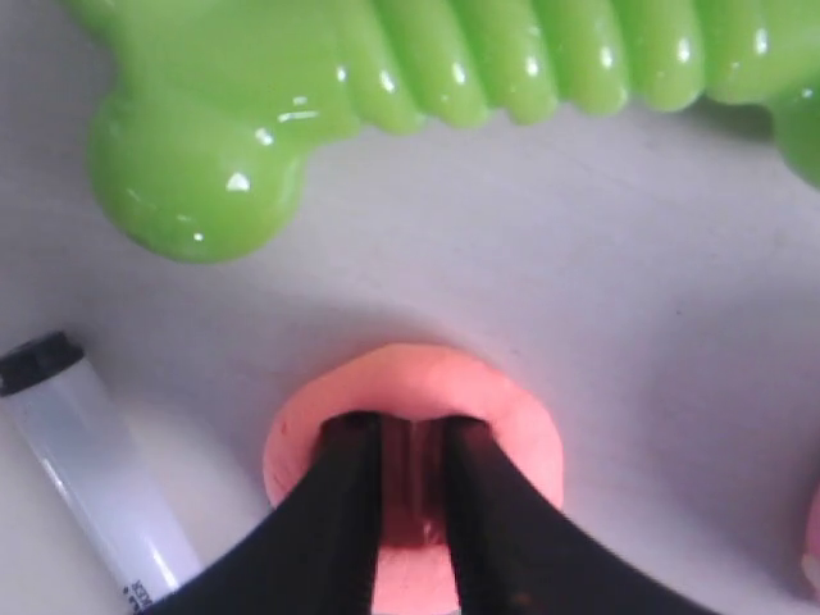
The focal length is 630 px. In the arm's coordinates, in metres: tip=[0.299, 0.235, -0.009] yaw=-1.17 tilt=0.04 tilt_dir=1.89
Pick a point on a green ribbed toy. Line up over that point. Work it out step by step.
Green ribbed toy: at (232, 89)
Spot straight below the gripper: (416, 459)
Error right in the picture ≈ -0.027 m
Error up in the picture ≈ 0.068 m
Picture right, in the arm's axes = (cos(yaw), sin(yaw)) = (cos(-1.17), sin(-1.17)) = (0.390, -0.921)
Picture up, in the arm's axes = (-sin(yaw), cos(yaw)) = (0.921, 0.390)
Move = error right * picture right + error up * picture up = -0.027 * (0.390, -0.921) + 0.068 * (0.921, 0.390) = (0.052, 0.051) m
New position = tip + move = (0.299, 0.235) + (0.052, 0.051) = (0.351, 0.286) m
Length of the move = sqrt(0.052^2 + 0.051^2) = 0.073 m
Lined up to begin with (within 0.02 m)? 0.073 >= 0.02, so no
